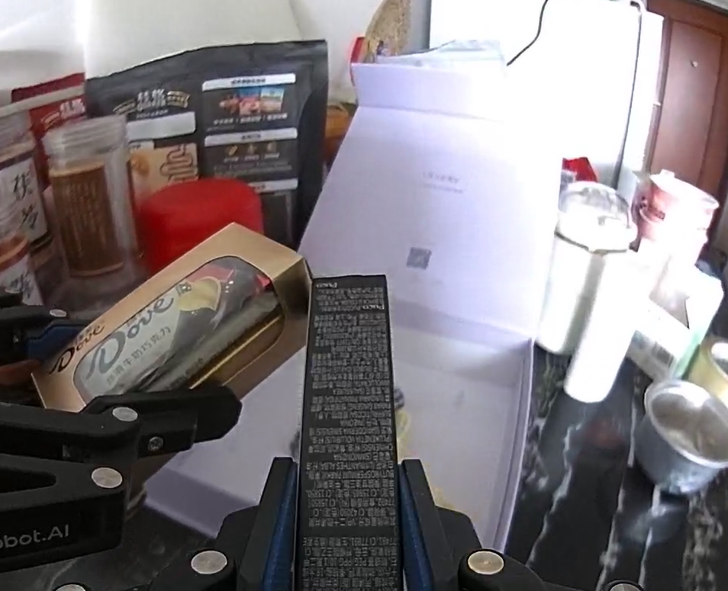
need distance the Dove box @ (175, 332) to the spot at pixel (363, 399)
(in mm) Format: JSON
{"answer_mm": 62}
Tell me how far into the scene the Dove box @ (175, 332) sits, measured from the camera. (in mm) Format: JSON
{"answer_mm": 136}
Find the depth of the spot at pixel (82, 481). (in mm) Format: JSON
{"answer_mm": 78}
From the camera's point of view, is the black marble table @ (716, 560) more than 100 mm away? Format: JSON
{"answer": true}
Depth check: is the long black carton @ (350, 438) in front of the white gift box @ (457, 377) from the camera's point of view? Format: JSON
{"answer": true}
